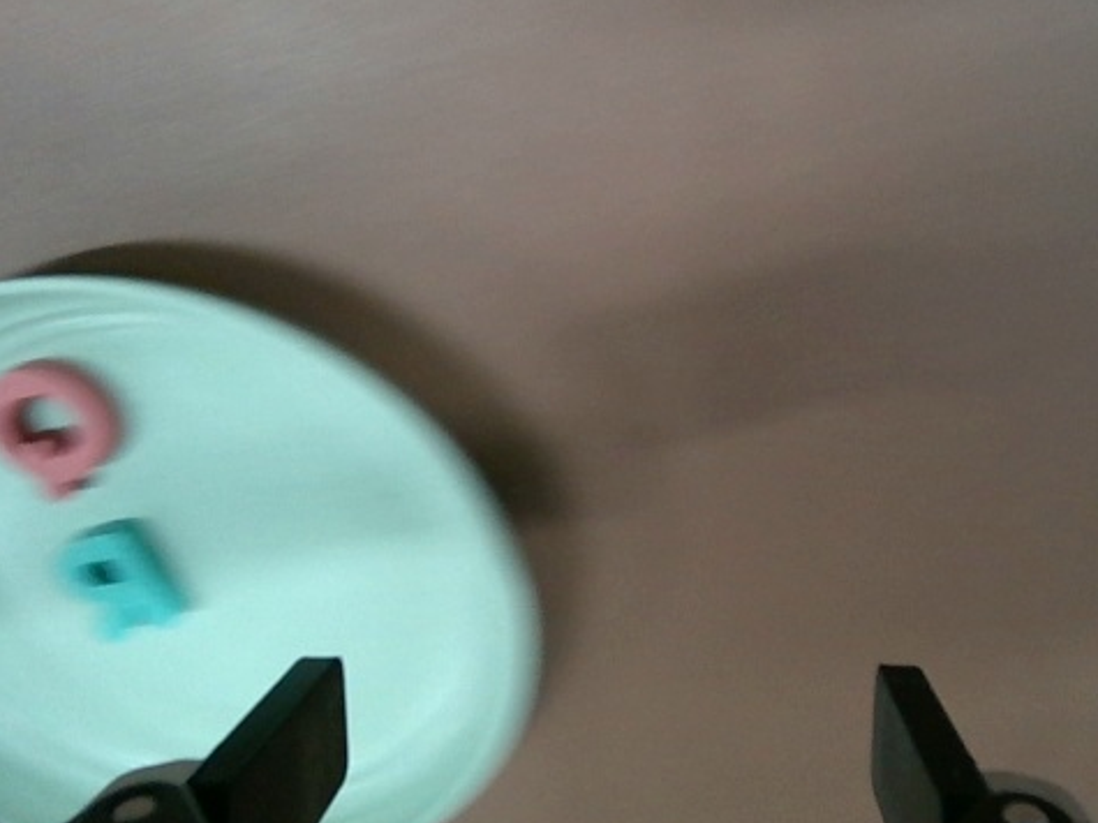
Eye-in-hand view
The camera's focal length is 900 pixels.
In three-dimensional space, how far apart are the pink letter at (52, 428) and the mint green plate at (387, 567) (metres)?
About 0.095 metres
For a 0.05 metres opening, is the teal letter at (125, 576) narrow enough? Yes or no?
Yes
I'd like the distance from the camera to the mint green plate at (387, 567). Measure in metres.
About 0.257 metres
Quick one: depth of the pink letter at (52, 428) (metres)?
About 0.237 metres
